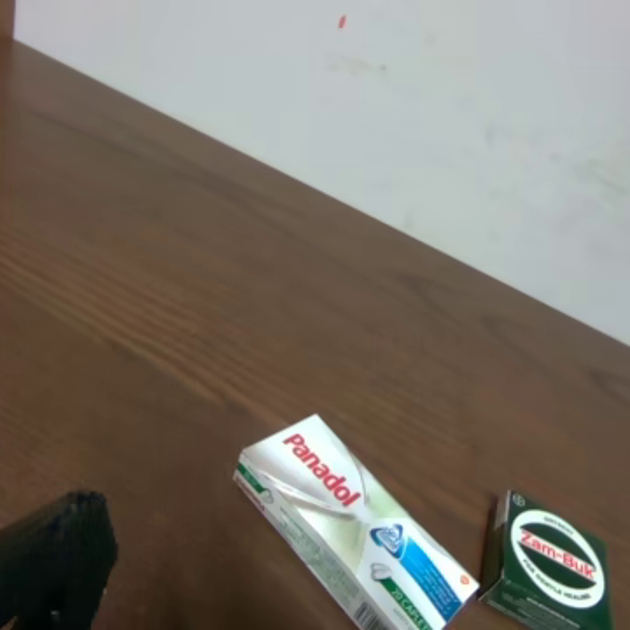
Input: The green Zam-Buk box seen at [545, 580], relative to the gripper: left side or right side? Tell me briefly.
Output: Should be right.
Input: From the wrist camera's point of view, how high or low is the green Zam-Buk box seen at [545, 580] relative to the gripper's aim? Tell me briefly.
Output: Estimate: 7 inches down.
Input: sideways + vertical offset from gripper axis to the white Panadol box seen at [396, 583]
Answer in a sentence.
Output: Move the gripper 1 inch right and 5 inches down.
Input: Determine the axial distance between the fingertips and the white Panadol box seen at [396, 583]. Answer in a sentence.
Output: The white Panadol box seen at [396, 583] is 4 inches ahead.
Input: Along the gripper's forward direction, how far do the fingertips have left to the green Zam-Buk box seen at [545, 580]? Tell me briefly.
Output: Roughly 5 inches ahead of the tips.
